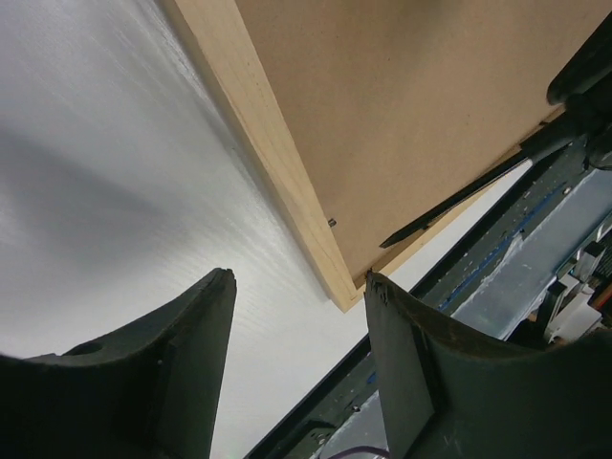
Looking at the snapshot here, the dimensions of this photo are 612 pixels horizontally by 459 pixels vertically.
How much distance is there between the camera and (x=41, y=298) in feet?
0.43

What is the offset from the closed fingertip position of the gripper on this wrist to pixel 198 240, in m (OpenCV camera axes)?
(-0.042, -0.014, 0.009)

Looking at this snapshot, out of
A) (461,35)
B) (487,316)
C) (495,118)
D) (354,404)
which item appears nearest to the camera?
(461,35)

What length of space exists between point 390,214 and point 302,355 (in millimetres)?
130

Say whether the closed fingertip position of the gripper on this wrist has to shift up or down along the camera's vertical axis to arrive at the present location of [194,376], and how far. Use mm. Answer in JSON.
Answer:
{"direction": "down", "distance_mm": 18}

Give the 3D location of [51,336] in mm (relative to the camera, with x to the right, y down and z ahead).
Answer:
(-98, 40, 143)

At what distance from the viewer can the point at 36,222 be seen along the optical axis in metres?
0.12

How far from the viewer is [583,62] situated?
117 mm

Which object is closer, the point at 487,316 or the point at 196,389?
the point at 196,389

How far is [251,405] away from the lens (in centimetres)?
28.2

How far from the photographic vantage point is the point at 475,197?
0.29m

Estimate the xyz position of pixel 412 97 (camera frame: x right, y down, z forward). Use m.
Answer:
(0.050, -0.063, 0.176)

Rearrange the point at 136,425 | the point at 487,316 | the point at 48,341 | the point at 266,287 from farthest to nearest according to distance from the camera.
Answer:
the point at 487,316 → the point at 266,287 → the point at 48,341 → the point at 136,425

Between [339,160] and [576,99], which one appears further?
[339,160]

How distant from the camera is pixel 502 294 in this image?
1.809 ft

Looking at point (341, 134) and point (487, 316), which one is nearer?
point (341, 134)

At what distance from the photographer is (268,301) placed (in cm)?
21.5

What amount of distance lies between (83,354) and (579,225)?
0.72 meters

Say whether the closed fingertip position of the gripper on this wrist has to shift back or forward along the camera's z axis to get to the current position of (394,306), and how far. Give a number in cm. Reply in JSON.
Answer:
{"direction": "back", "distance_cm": 4.8}

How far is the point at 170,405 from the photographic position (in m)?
0.08

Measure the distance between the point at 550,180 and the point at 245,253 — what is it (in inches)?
14.22

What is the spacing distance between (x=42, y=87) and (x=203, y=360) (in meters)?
0.08

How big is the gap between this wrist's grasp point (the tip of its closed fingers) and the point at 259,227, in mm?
38

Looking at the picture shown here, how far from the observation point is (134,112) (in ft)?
0.38

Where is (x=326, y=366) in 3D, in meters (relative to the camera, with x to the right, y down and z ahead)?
(0.017, 0.117, 0.325)

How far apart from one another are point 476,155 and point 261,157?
0.548 feet

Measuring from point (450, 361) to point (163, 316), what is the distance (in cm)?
6.7
